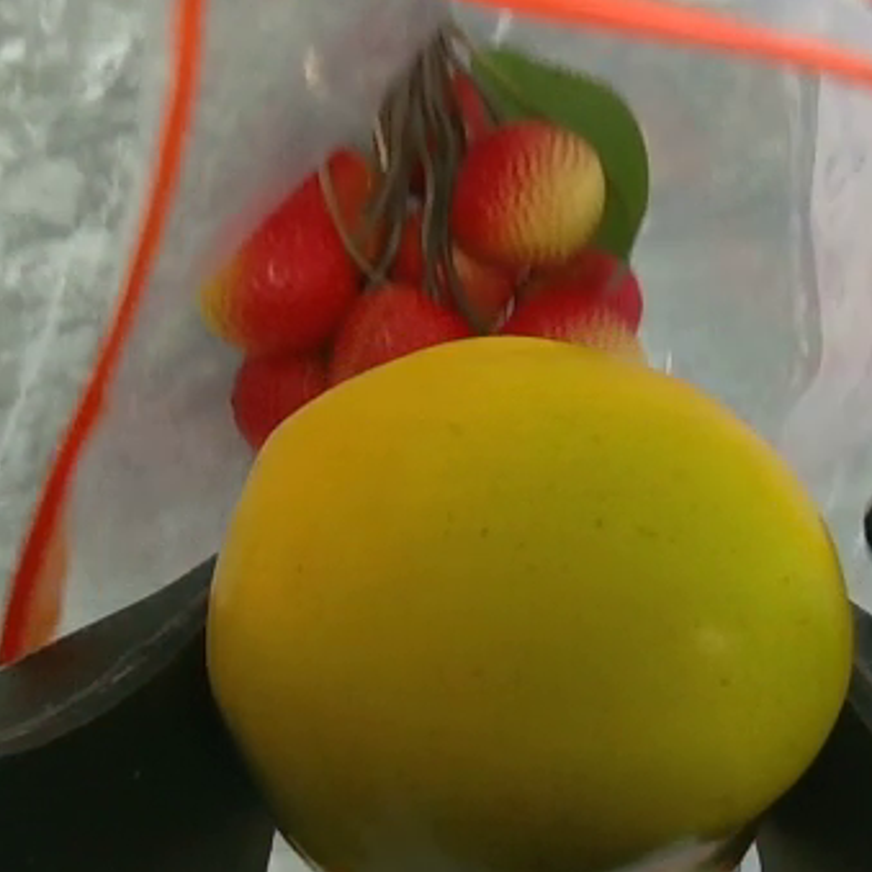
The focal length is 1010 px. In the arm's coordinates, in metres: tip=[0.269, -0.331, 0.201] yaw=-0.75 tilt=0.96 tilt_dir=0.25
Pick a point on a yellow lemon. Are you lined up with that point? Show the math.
Yellow lemon: at (536, 598)
Going straight down, the gripper lands at: (173, 422)
Error right in the picture ≈ -0.036 m (measured parallel to the ground, though from here the point appears right of the landing spot)
Error up in the picture ≈ 0.012 m (measured parallel to the ground, though from here the point appears below the landing spot)
Picture right, in the arm's axes = (cos(yaw), sin(yaw)) = (cos(-0.75), sin(-0.75)) = (0.732, -0.682)
Picture up, in the arm's axes = (-sin(yaw), cos(yaw)) = (0.682, 0.732)
Move = error right · picture right + error up · picture up = -0.036 · (0.732, -0.682) + 0.012 · (0.682, 0.732) = (-0.018, 0.033) m
Goal = tip + move = (0.269, -0.331) + (-0.018, 0.033) = (0.251, -0.298) m
Distance to move = √((-0.018)² + 0.033²) = 0.038 m
Lined up (within 0.02 m)? 0.038 ≥ 0.02, so no
